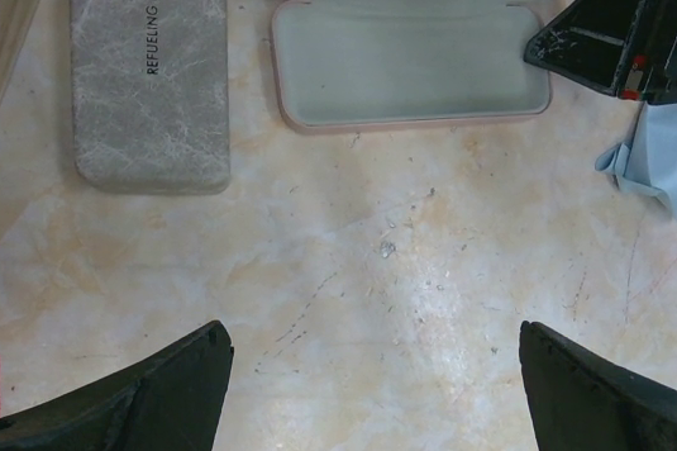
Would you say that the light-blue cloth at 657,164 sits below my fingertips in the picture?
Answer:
No
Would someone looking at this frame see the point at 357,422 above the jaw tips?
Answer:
No
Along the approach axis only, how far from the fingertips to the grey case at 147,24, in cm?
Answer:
About 14.4 cm
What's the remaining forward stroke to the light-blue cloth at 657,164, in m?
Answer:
About 0.182 m
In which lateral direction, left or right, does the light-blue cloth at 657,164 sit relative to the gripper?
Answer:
Right
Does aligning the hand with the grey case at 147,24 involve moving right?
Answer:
No
